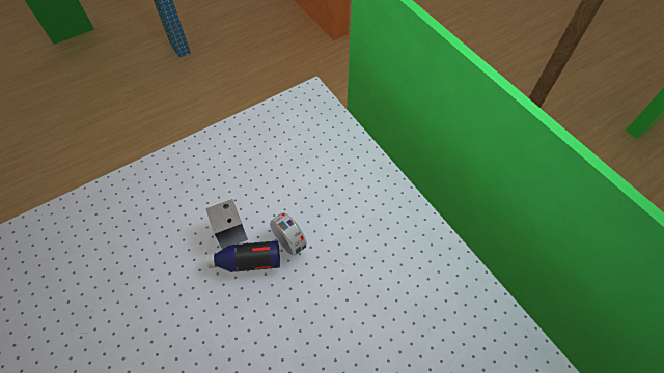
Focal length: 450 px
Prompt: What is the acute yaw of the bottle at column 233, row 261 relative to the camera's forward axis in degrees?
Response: 84

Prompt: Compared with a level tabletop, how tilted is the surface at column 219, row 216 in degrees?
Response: 0

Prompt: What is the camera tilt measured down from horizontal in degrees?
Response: 58

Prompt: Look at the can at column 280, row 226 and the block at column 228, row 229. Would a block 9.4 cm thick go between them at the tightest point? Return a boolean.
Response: False

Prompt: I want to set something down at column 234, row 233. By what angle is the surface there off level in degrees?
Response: 90

